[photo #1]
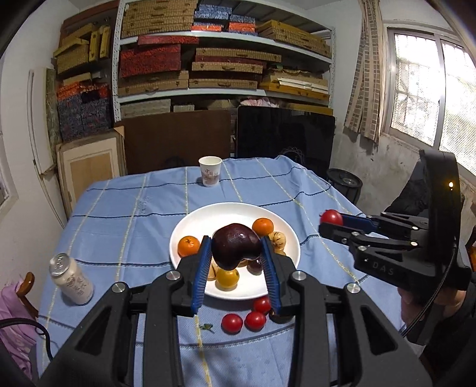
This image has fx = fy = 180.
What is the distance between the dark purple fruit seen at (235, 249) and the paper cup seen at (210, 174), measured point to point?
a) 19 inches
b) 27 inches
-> a
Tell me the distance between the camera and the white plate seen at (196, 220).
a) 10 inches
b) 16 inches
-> b
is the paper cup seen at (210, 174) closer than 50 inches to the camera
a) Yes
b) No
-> a
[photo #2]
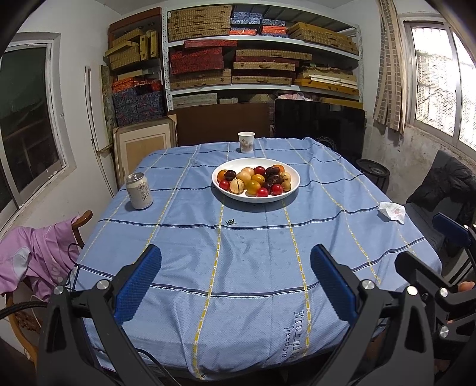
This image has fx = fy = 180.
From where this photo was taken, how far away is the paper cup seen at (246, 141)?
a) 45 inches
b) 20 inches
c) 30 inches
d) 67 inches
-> c
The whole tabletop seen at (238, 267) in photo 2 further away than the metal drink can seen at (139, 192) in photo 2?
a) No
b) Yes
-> a
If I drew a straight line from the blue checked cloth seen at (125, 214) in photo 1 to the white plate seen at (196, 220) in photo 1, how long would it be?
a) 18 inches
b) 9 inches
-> b
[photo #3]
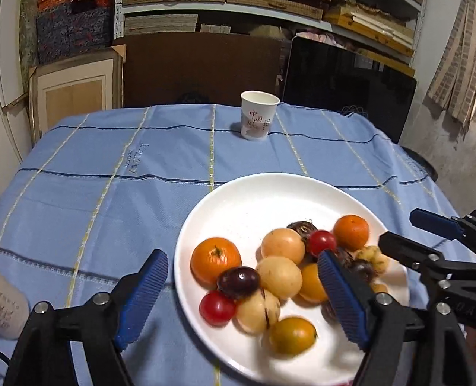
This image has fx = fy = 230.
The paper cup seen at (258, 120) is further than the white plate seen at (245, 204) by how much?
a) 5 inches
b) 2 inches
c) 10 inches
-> a
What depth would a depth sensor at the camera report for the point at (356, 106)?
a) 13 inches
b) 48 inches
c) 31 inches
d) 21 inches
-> b
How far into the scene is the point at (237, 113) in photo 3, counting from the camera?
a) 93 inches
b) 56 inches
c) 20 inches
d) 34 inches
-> c
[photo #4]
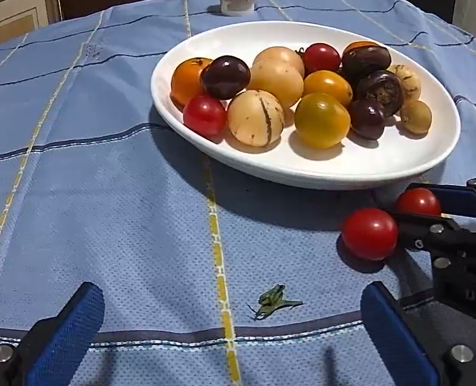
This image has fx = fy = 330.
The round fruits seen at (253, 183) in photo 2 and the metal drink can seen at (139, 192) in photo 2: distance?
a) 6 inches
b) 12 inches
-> b
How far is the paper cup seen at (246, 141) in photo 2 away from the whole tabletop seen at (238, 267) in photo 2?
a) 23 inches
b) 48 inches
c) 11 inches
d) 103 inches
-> a
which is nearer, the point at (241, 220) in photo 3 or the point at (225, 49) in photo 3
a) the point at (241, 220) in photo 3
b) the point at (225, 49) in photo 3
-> a
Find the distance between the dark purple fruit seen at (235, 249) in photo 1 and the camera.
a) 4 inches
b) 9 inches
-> a
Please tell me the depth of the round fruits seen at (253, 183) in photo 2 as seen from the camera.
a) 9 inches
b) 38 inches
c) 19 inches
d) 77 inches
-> c
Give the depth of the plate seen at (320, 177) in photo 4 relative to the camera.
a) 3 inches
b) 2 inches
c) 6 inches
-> c
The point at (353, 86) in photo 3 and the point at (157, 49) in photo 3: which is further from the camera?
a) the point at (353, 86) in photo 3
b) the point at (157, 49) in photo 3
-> a
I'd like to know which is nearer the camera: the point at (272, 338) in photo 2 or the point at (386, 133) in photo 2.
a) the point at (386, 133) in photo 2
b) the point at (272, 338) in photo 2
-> b
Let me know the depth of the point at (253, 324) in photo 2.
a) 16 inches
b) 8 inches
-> b
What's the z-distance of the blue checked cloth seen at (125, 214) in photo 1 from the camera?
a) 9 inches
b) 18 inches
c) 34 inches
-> b
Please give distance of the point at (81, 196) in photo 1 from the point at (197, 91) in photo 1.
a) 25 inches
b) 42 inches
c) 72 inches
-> b
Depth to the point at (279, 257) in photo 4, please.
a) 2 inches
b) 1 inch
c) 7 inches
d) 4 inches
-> c
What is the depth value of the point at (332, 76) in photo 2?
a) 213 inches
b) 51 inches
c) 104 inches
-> b
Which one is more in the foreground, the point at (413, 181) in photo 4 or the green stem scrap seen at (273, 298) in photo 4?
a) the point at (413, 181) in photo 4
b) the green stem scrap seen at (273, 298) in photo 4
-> b
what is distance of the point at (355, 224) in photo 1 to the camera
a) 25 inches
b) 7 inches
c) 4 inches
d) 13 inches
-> b
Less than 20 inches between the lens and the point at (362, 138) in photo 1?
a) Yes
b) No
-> b
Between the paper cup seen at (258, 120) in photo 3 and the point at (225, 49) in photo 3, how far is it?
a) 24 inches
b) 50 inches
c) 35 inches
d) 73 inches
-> c
